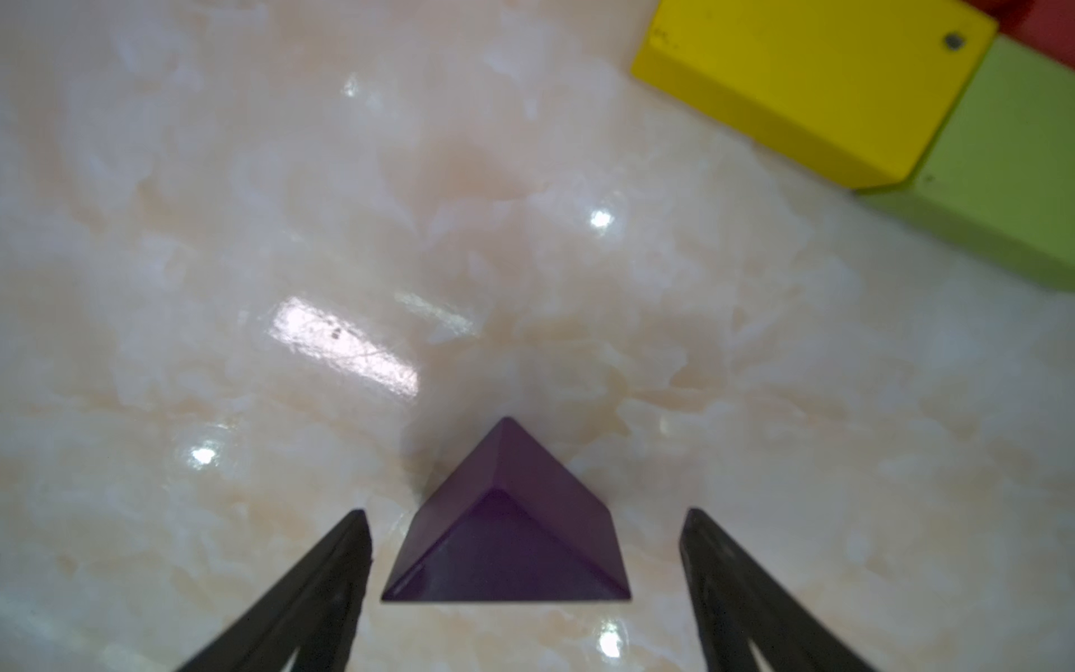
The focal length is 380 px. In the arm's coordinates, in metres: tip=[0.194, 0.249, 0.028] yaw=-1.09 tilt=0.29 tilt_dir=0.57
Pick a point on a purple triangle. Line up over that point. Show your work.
Purple triangle: pixel (505, 525)
Where the gripper would land: (527, 536)
Offset right in the picture: about -0.005 m
Offset up in the picture: about 0.012 m
Picture right, in the arm's axes = (cos(yaw), sin(yaw)) = (cos(-1.09), sin(-1.09)) = (0.462, -0.887)
Picture up, in the arm's axes = (-sin(yaw), cos(yaw)) = (0.887, 0.462)
Move = offset right * picture right + offset up * picture up = -0.005 * (0.462, -0.887) + 0.012 * (0.887, 0.462) = (0.008, 0.010) m
Goal = tip + move = (0.194, 0.249) + (0.008, 0.010) = (0.202, 0.259) m
Length of the move = sqrt(0.008^2 + 0.010^2) = 0.013 m
Lined up to begin with (within 0.02 m)? 0.013 < 0.02, so yes
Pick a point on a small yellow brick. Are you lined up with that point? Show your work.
Small yellow brick: pixel (816, 82)
Where the gripper would land: (527, 536)
Offset right in the picture: about 0.058 m
Offset up in the picture: about 0.097 m
Picture right, in the arm's axes = (cos(yaw), sin(yaw)) = (cos(-1.09), sin(-1.09)) = (0.462, -0.887)
Picture up, in the arm's axes = (-sin(yaw), cos(yaw)) = (0.887, 0.462)
Move = offset right * picture right + offset up * picture up = 0.058 * (0.462, -0.887) + 0.097 * (0.887, 0.462) = (0.113, -0.007) m
Goal = tip + move = (0.194, 0.249) + (0.113, -0.007) = (0.307, 0.242) m
Length of the move = sqrt(0.113^2 + (-0.007)^2) = 0.113 m
Lined up (within 0.02 m)? 0.113 >= 0.02, so no
